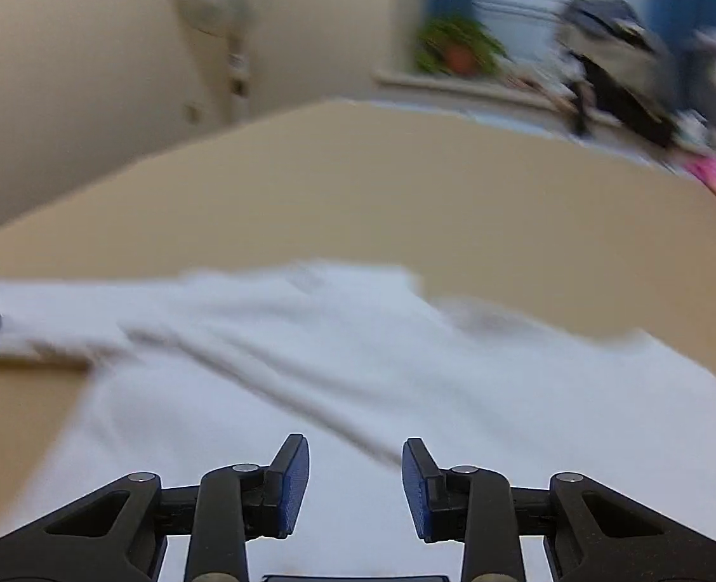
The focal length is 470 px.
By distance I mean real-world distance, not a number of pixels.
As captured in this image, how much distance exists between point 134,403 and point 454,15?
2.40m

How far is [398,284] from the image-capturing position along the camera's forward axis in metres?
0.39

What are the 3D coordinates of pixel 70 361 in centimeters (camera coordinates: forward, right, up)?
(31.2, -21.8, -4.9)

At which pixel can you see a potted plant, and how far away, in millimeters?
(456, 47), 2033 millimeters

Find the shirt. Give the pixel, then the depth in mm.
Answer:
[424, 368], 302 mm

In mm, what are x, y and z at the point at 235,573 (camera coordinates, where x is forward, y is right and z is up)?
(57, -18, -39)

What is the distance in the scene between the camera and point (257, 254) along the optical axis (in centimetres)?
48.5

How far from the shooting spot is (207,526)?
0.07 meters

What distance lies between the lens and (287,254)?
0.49 meters

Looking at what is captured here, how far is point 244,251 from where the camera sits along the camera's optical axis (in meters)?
0.49

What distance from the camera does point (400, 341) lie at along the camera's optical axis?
0.32 meters

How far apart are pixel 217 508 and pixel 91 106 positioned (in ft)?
6.28

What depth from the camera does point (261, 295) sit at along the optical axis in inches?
14.28

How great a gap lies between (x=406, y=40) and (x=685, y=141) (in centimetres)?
130.5

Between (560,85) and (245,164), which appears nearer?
(245,164)

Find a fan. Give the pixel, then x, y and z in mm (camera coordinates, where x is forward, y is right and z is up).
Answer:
(225, 6), at (1642, -534, 1172)

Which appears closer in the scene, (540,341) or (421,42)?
(540,341)

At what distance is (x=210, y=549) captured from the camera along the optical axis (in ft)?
0.21

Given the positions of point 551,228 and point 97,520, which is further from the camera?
point 551,228

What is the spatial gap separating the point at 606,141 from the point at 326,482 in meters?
1.85
